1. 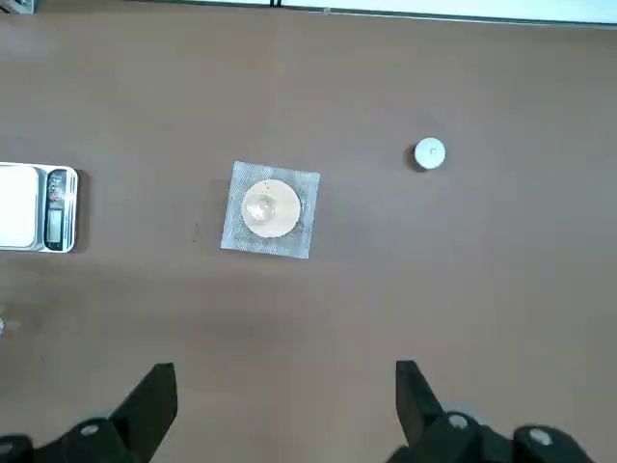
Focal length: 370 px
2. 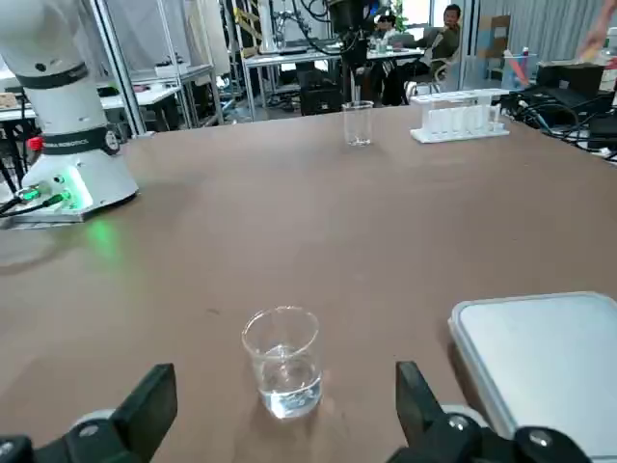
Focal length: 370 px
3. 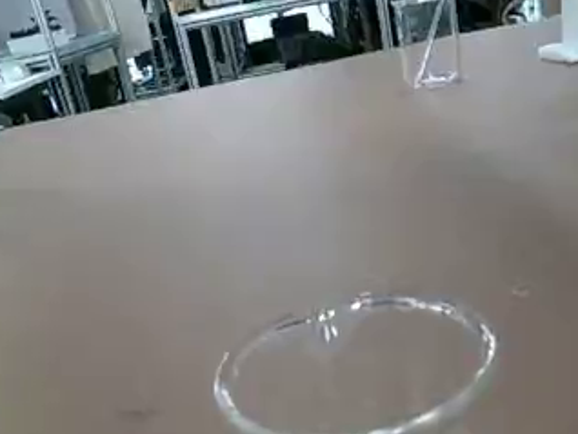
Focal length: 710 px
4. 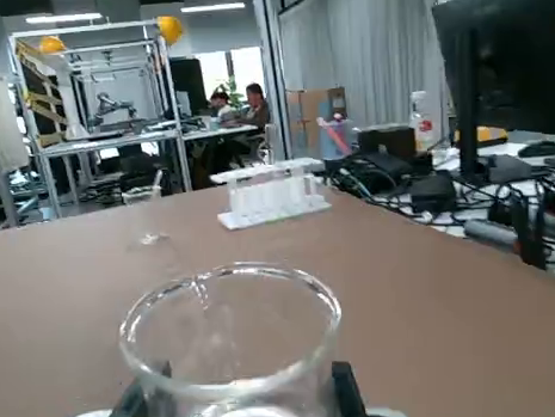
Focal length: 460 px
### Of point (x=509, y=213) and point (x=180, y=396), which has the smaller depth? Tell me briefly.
Should be point (x=180, y=396).

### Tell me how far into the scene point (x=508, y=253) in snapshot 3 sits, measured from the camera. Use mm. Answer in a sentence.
It's 351 mm away.

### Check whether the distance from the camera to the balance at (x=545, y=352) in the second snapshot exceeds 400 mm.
nope

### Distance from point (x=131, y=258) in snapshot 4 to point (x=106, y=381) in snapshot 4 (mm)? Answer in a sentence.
They're about 383 mm apart.

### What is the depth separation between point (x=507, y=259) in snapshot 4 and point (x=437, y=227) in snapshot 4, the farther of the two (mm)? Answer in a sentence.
My estimate is 180 mm.

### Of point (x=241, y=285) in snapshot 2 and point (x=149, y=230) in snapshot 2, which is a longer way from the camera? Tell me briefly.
Point (x=149, y=230) in snapshot 2, I'd say.

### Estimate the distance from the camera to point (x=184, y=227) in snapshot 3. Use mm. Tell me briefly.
499 mm, roughly.

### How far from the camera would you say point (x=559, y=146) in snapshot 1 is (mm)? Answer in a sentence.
It's about 667 mm away.

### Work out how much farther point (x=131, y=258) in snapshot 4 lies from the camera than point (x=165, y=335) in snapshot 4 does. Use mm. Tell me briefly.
Close to 662 mm.

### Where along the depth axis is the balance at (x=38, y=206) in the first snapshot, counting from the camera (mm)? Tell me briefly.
625 mm from the camera.

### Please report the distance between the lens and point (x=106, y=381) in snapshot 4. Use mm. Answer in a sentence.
Its depth is about 437 mm.

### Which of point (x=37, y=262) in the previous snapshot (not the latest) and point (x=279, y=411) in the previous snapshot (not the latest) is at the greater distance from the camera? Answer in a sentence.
Point (x=37, y=262) in the previous snapshot (not the latest) is the more distant one.

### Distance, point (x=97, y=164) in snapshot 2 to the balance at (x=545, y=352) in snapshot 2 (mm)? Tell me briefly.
Around 729 mm, point to point.

